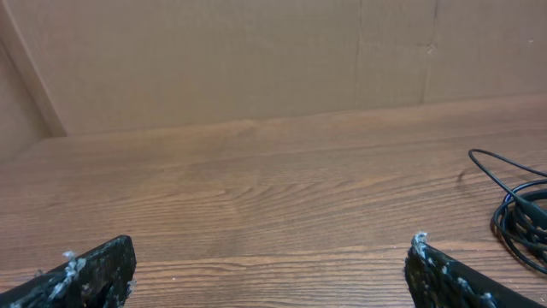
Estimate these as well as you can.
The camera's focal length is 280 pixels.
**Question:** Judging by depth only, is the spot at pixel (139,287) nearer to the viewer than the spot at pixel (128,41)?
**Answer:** yes

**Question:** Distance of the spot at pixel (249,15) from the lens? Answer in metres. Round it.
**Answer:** 0.52 metres

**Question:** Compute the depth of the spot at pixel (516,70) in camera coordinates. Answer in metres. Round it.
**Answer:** 0.57 metres

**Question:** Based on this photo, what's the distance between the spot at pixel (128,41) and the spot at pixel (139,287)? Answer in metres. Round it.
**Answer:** 0.47 metres

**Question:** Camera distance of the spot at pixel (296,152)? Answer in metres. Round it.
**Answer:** 0.48 metres

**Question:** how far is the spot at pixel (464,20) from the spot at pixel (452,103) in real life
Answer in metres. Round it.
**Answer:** 0.16 metres

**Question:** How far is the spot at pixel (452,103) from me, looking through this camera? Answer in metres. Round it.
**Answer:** 0.59 metres

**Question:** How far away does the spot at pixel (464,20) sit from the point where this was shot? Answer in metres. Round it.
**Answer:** 0.53 metres

